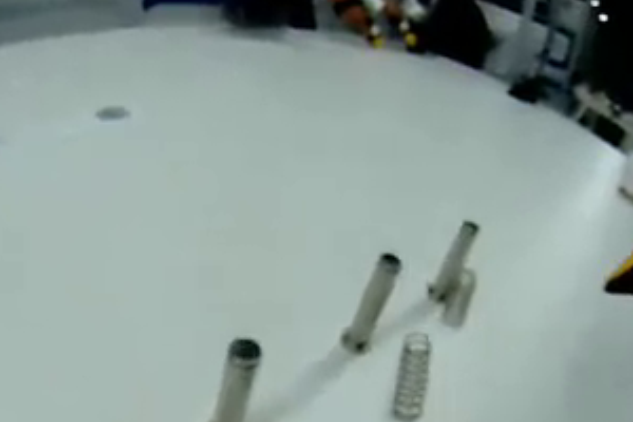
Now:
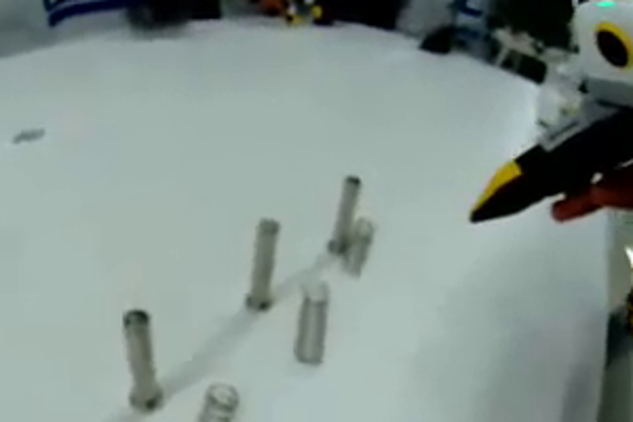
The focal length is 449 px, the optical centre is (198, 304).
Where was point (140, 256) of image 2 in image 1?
[231, 267]
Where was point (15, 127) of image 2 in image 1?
[100, 104]
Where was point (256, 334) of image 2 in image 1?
[348, 377]
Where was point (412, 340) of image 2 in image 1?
[505, 409]
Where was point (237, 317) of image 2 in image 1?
[330, 355]
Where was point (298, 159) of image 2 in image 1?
[398, 189]
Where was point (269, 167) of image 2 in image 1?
[369, 193]
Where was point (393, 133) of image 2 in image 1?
[489, 179]
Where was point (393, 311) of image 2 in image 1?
[489, 374]
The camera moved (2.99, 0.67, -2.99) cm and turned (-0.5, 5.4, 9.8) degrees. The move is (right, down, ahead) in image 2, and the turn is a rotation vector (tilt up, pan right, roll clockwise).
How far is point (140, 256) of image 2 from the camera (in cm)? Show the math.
Same point in image 1: (231, 267)
Lens distortion: small
Corrected for the turn = (231, 267) rotated by (0.5, -5.4, -9.8) degrees = (182, 262)
Parallax in x = 182 - 140 = 42 px
Pixels from centre = 182 - 198 = -16 px
Depth = (focal length * move right - pixels from centre * move ahead) / parallax = (449 * 2.99 - (-16) * (-2.99)) / 42 = (1342.51 - 47.84) / 42 = 1294.67 / 42 = 30.8 cm
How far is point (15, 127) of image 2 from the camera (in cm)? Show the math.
Same point in image 1: (100, 104)
Lens distortion: too large to triangulate
Depth by eye ≈ 50.0 cm
